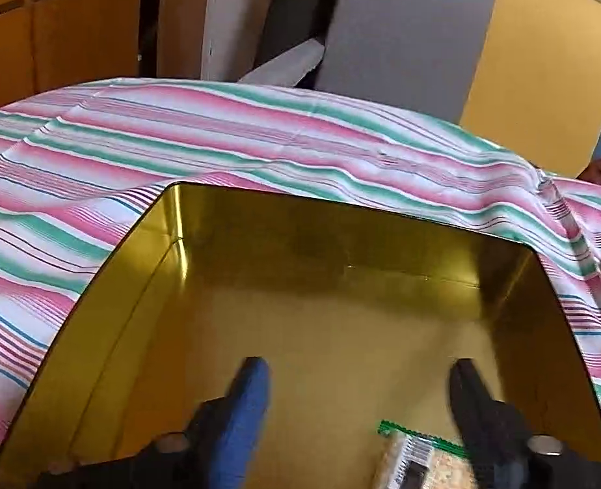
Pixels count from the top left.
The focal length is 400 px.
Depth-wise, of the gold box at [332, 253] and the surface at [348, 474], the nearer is the surface at [348, 474].
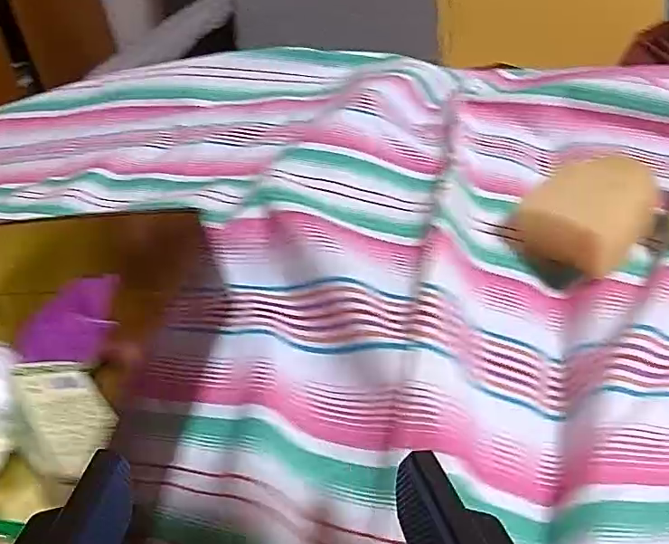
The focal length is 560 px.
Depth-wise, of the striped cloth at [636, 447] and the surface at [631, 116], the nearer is the striped cloth at [636, 447].
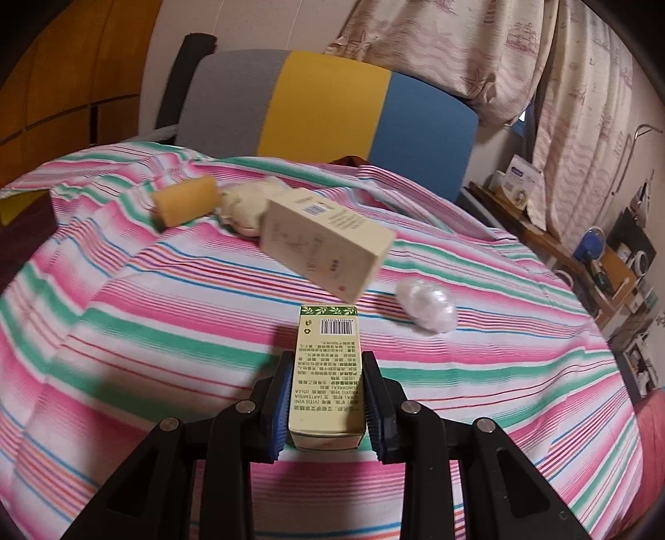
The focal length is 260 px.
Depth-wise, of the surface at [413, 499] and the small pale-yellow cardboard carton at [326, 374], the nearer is the surface at [413, 499].
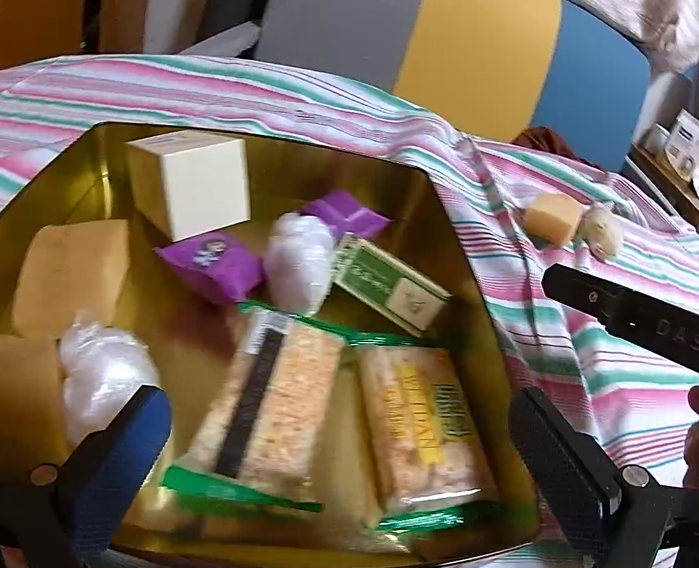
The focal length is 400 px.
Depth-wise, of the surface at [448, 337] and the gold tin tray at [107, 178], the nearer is the surface at [448, 337].
